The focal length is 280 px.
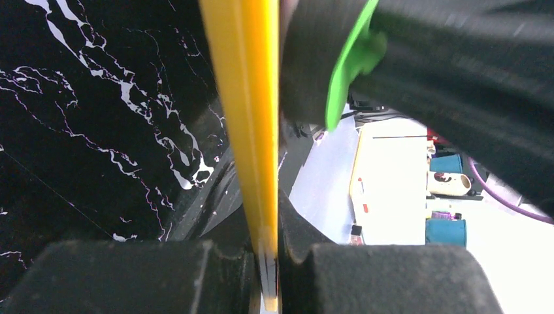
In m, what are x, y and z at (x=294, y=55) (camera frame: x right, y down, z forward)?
(0.004, -0.020, 0.054)

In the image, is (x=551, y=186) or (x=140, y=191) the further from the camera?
(x=140, y=191)

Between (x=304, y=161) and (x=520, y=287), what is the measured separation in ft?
8.952

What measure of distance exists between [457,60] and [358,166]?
0.786 m

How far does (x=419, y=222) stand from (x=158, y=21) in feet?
9.132

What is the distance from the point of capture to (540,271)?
7.307 feet

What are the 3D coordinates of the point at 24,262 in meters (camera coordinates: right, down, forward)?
(-0.129, 0.054, 0.146)

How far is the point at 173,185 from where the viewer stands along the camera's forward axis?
23.3 cm

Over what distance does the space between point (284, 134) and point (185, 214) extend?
0.673 feet

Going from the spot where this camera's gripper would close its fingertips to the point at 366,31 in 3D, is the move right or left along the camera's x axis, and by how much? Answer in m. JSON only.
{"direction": "right", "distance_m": 0.024}

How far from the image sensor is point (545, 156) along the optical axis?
61 millimetres

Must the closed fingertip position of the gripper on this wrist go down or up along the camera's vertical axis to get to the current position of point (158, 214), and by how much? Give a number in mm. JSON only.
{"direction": "down", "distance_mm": 25}

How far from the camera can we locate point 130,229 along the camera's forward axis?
0.652 feet

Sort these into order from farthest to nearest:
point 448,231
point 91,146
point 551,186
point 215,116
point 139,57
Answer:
point 448,231 > point 215,116 > point 139,57 > point 91,146 > point 551,186

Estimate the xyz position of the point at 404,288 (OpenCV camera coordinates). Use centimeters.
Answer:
(1.4, 1.4, 3.1)

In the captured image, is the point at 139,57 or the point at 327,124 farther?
the point at 139,57

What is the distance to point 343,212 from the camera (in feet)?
2.343

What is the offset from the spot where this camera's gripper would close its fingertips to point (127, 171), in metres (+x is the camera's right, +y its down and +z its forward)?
(-0.098, -0.010, 0.046)

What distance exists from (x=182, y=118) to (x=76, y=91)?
0.277 feet

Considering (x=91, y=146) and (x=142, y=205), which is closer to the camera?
(x=91, y=146)

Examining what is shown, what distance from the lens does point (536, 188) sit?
2.58 inches

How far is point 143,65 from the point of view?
205mm

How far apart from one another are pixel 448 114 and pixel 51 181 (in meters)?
0.189

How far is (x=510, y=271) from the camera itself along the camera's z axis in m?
2.268

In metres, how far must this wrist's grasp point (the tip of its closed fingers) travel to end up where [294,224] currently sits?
0.055

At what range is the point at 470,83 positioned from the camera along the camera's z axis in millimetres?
62

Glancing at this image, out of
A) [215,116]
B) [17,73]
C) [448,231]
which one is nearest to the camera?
[17,73]
